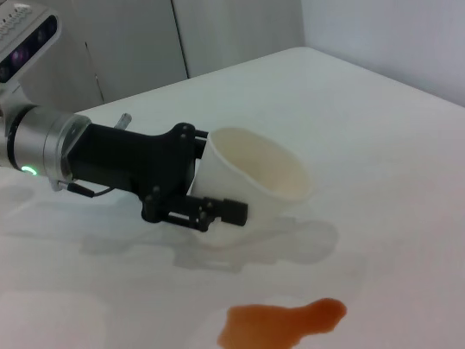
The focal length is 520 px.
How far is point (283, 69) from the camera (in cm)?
79.3
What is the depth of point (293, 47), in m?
0.95
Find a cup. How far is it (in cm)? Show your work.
Pixel: (239, 172)
Edges: (195, 177), (288, 207)
Apparent span = √((288 − 195)² + (207 − 177)²) = 98 px
Physical span ≈ 7.4 cm
Distance from the camera = focal length × physical span / apparent span = 520 × 7.4 / 98 = 39.3 cm
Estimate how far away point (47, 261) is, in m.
0.46
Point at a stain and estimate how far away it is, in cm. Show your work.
Pixel: (254, 326)
Edges: (222, 330), (339, 321)
Apparent span = √((339 − 222)² + (330 − 321)²) = 117 px
Physical span ≈ 7.8 cm
Distance from the camera = focal length × physical span / apparent span = 520 × 7.8 / 117 = 34.7 cm
